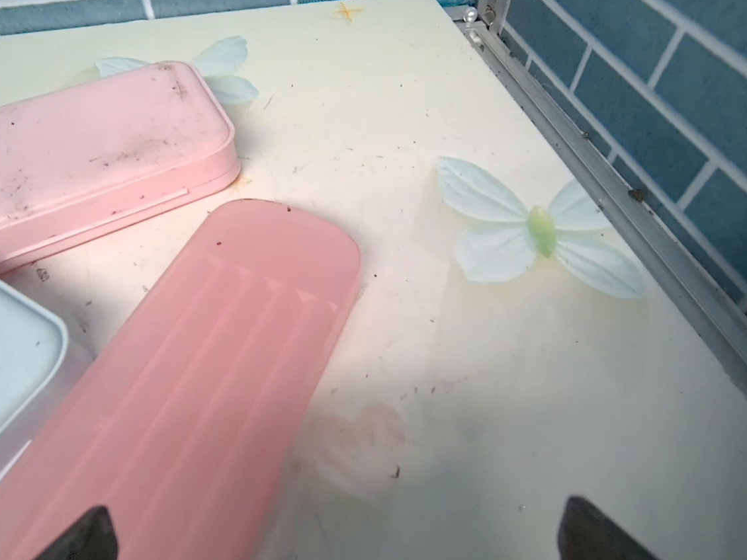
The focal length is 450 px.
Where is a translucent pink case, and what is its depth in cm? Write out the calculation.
Position in the image: (165, 402)
Edges: (62, 403), (250, 553)
Apparent span = √((250 − 62)² + (553 − 403)²) = 241 px
Physical span ≈ 8.0 cm
Depth = focal length × physical span ÷ apparent span = 450 × 8.0 ÷ 241 = 14.9 cm
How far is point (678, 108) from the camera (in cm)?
26.4
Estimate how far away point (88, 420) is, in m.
0.153
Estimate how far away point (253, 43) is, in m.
0.333
